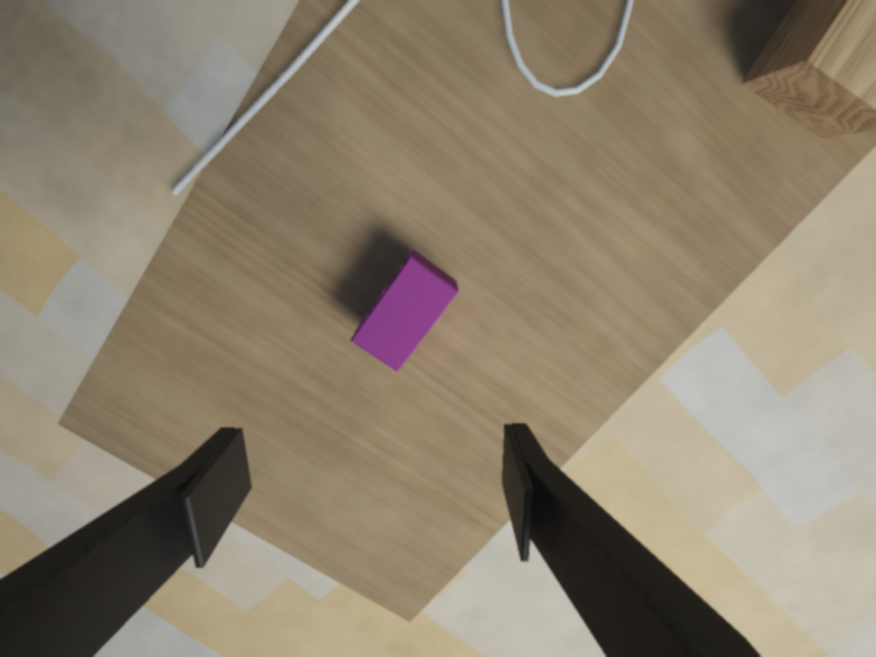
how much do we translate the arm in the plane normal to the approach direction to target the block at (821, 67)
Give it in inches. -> 7.0 inches right; 4.7 inches up.
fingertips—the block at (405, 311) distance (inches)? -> 4.2 inches.
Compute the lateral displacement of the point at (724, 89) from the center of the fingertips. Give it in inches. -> 6.4 inches right.
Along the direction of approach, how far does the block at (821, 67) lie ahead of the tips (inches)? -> 3.8 inches.
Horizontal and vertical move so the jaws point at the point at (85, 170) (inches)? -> 6.4 inches left; 3.2 inches up.
